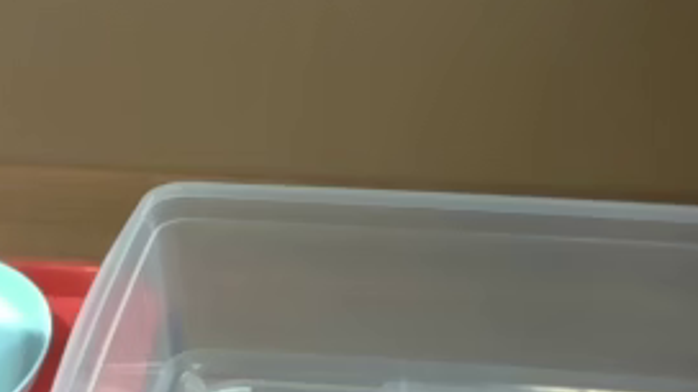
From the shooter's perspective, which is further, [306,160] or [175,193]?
[306,160]

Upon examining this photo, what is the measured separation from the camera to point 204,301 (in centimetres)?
37.6

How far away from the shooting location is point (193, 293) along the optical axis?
14.68 inches

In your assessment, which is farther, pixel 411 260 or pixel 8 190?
pixel 8 190

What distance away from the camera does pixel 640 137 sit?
0.619 meters

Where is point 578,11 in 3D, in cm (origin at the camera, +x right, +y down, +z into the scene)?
(14.8, -12.2, 57.8)

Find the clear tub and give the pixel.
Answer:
(483, 226)

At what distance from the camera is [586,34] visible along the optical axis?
0.585m

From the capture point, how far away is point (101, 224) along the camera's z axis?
1.752 feet

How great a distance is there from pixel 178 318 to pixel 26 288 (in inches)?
3.56

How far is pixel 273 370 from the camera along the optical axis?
1.291 feet

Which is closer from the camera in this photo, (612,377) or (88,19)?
(612,377)

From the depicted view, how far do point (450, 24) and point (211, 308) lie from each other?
0.290m

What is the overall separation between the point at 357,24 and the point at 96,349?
1.210 feet

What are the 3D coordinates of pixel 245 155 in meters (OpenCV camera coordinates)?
(-0.079, -0.030, 0.614)

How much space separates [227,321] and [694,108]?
38.7 centimetres

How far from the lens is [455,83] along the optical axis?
1.956ft

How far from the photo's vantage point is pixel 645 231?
0.372 m
